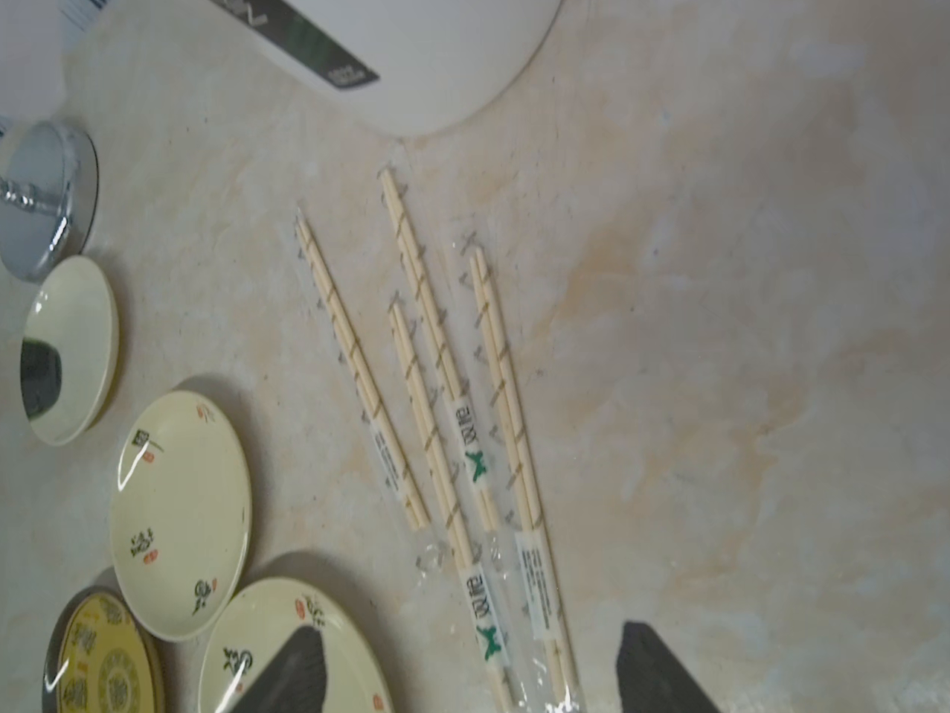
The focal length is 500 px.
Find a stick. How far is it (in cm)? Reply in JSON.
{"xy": [416, 513], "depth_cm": 25.6}
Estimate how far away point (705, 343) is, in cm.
19.9
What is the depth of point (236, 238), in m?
0.350
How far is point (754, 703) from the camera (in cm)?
18.2
